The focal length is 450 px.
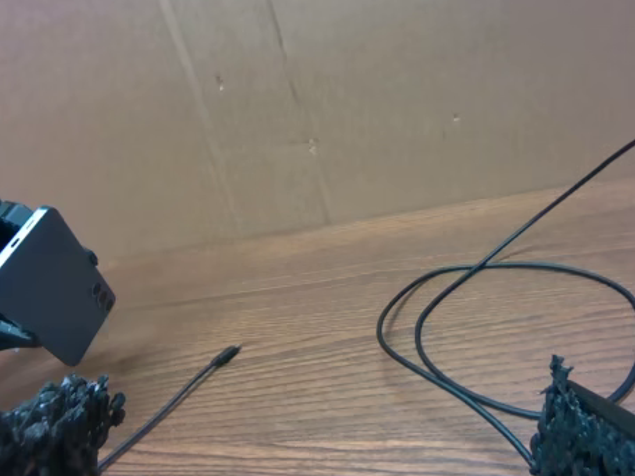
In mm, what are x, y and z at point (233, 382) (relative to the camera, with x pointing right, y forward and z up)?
(-75, 406, -129)

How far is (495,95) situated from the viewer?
539 mm

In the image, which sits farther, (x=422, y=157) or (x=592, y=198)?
(x=422, y=157)

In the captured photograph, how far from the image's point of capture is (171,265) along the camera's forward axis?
69.3cm

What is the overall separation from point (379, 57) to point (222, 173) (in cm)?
27.7

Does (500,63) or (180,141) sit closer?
(500,63)

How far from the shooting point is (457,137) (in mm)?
571

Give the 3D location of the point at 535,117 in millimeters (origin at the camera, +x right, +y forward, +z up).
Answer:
(265, 540, 146)

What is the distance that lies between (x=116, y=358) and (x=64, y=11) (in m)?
0.468

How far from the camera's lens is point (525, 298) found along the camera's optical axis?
1.295 feet

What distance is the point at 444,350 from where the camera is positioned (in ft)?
1.204

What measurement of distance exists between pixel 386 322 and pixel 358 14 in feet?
1.194

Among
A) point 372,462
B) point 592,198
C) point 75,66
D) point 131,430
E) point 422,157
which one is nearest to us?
point 372,462

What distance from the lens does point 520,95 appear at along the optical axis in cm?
53.3

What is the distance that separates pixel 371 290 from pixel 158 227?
415 millimetres

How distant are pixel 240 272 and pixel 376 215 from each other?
206 mm

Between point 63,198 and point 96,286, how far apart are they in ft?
1.392

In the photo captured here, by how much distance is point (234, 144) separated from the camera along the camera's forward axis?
64.4 cm

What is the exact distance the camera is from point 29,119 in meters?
0.699

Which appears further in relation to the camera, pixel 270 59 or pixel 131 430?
pixel 270 59

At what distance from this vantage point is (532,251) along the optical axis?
45.6cm

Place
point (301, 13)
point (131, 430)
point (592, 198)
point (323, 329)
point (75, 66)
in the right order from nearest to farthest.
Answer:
point (131, 430)
point (323, 329)
point (592, 198)
point (301, 13)
point (75, 66)

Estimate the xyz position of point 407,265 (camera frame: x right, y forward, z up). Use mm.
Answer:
(100, 502, -30)
